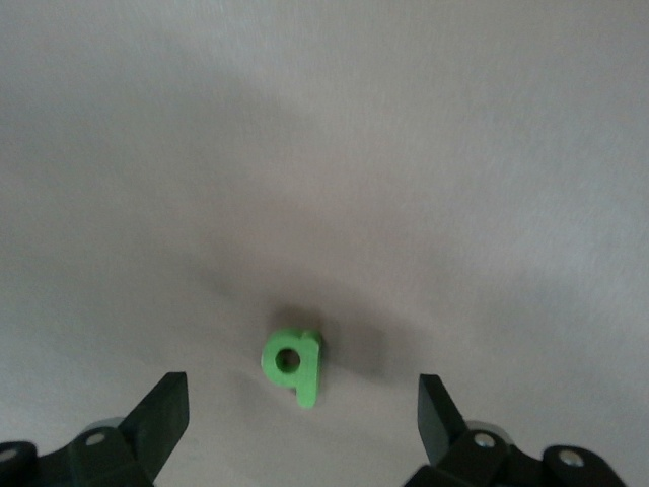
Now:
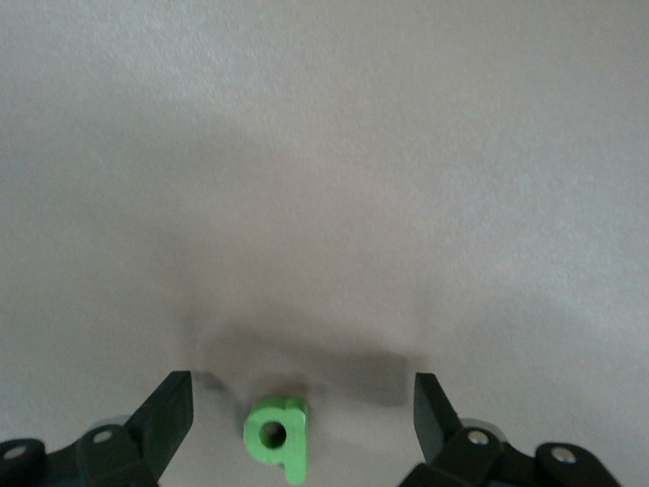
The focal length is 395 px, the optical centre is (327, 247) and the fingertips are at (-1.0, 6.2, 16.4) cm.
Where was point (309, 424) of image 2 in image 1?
[322, 355]
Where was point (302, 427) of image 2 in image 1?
[315, 357]
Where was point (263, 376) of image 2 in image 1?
[282, 308]
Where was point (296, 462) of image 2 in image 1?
[308, 388]
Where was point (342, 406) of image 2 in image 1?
[354, 347]
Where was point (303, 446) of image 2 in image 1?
[315, 375]
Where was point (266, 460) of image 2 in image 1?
[280, 383]
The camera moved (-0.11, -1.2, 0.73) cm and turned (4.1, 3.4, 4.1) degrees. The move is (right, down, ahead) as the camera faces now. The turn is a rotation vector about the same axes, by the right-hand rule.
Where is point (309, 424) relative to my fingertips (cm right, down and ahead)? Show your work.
Same point in image 1: (322, 355)
Lens distortion: small
Corrected for the turn = (322, 355) rotated by (-4.1, -3.4, -4.1) degrees = (307, 387)
Disparity in y = 387 − 424 = -37 px
Pixels from centre = 387 − 247 = 140 px
Depth = (focal length × move down − pixels from centre × move ahead) / disparity = (395 × (-1.2) − 140 × 0.73) / (-37) = (-474 − 102.2) / (-37) = -576.2 / (-37) = 15.6 cm
Right of the camera = (x − centre x) × depth / focal length = (309 − 327) × 15.6 / 395 = -0.7 cm
Down from the camera = (y − centre y) × depth / focal length = (424 − 247) × 15.6 / 395 = 7.0 cm
Offset = (right, down, depth) − fingertips = (-0.7, 7.0, 15.6) − (-1.0, 6.2, 16.4) = (0.3, 0.8, -0.8) cm
Between the fingers? yes
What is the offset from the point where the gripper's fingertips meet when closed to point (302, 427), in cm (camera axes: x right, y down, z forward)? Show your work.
Same point in image 1: (315, 357)
Lens distortion: small
Corrected for the turn = (315, 357) rotated by (-4.1, -3.4, -4.1) degrees = (300, 390)
Disparity in y = 390 − 427 = -37 px
Pixels from centre = 390 − 247 = 143 px
Depth = (focal length × move down − pixels from centre × move ahead) / disparity = (395 × (-1.2) − 143 × 0.73) / (-37) = (-474 − 104.39) / (-37) = -578.39 / (-37) = 15.6 cm
Right of the camera = (x − centre x) × depth / focal length = (302 − 327) × 15.6 / 395 = -1.0 cm
Down from the camera = (y − centre y) × depth / focal length = (427 − 247) × 15.6 / 395 = 7.1 cm
Offset = (right, down, depth) − fingertips = (-1.0, 7.1, 15.6) − (-1.0, 6.2, 16.4) = (0.0, 0.9, -0.8) cm
Between the fingers? yes
